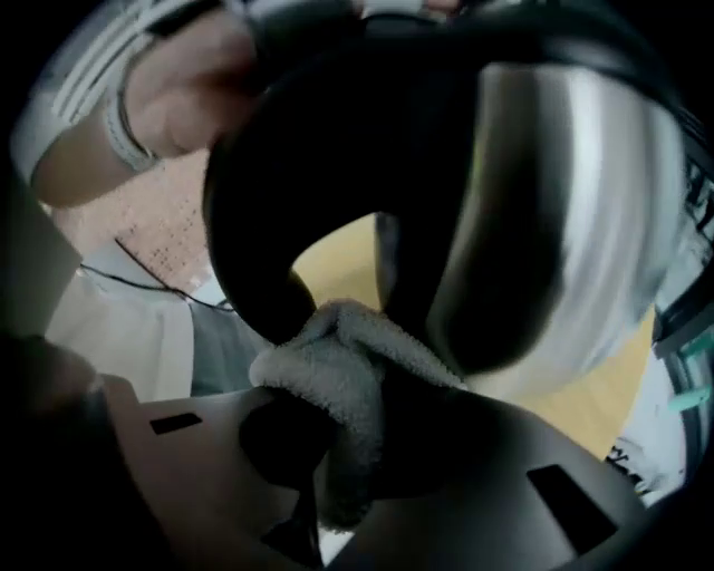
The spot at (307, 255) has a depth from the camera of 38.1cm.
